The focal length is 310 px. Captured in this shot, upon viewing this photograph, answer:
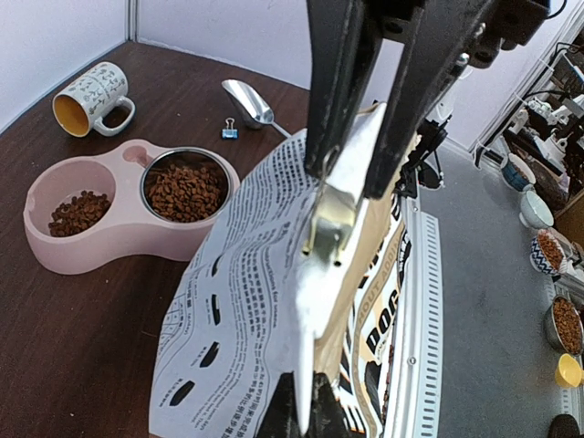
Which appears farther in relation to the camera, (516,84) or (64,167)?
(516,84)

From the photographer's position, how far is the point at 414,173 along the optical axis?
58.7 cm

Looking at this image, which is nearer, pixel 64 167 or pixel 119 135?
pixel 64 167

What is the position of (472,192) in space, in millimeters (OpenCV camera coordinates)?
(398, -84, 634)

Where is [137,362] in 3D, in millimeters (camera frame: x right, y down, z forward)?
(-173, 142, 274)

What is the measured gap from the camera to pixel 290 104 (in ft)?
2.031

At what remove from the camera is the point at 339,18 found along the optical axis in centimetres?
6.9

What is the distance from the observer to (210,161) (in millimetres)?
400

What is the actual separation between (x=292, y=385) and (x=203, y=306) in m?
0.104

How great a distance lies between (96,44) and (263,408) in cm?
85.3

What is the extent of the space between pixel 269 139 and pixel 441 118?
0.298 meters

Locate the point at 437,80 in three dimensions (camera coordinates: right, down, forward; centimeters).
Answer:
(3.5, -3.7, 6.7)

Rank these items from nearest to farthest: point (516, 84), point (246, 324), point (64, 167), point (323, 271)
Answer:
point (323, 271), point (246, 324), point (64, 167), point (516, 84)

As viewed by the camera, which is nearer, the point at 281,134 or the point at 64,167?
the point at 64,167

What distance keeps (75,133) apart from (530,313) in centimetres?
89.6

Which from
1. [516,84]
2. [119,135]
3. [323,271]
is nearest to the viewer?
[323,271]

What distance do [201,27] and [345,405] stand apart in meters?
0.831

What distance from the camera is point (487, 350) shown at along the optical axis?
399 millimetres

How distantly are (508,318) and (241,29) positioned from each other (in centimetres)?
85.0

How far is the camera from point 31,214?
0.275 meters

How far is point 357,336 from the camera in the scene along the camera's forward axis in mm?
190

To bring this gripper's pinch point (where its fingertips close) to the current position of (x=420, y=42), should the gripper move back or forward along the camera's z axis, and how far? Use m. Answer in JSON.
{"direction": "back", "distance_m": 0.030}

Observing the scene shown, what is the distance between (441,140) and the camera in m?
0.479

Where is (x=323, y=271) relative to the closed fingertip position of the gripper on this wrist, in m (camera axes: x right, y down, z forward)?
(0.006, -0.040, 0.000)

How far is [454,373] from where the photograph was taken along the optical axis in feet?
1.193

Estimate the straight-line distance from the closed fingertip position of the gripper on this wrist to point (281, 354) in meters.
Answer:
0.021

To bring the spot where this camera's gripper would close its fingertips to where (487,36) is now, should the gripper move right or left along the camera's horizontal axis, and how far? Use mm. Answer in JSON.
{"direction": "right", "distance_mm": 72}
